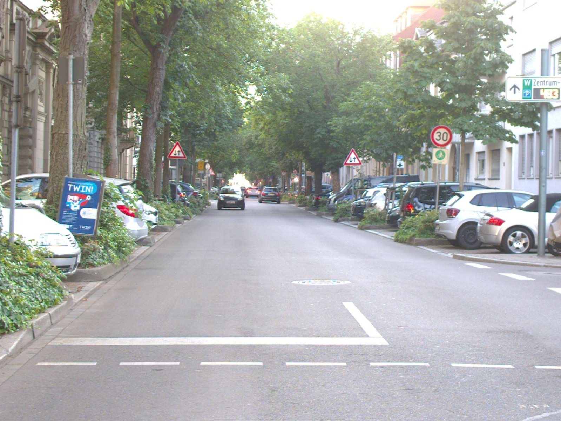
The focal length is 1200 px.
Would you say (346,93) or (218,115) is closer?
(218,115)

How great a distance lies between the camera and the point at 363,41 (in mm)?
65258

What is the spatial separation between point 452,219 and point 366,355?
1889 cm

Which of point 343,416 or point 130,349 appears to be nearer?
point 343,416

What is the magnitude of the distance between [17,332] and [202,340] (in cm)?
175

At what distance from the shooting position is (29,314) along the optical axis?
11.4 meters

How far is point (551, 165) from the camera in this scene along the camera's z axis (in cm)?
4559

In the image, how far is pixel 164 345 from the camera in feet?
36.5

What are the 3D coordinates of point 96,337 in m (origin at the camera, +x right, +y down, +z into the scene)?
(-1.79, 1.23, 11.70)

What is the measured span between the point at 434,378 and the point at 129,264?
10663mm

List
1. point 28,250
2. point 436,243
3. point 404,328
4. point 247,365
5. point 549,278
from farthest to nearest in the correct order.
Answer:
point 436,243, point 549,278, point 28,250, point 404,328, point 247,365

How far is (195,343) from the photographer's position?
11171mm

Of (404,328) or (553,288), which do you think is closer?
(404,328)

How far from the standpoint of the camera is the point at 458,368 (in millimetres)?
9924

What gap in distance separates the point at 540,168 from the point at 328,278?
96.7 ft

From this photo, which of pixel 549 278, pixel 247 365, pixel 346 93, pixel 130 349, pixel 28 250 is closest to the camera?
pixel 247 365

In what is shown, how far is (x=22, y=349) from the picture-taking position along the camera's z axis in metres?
10.6

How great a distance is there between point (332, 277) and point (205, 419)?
10.5 metres

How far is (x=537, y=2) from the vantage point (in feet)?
157

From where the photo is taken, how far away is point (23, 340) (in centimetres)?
1076

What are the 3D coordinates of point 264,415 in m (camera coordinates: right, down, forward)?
(-0.10, 1.34, 7.87)

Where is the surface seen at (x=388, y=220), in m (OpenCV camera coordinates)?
(3.86, 0.37, 43.01)

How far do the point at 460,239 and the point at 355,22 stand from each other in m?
38.8
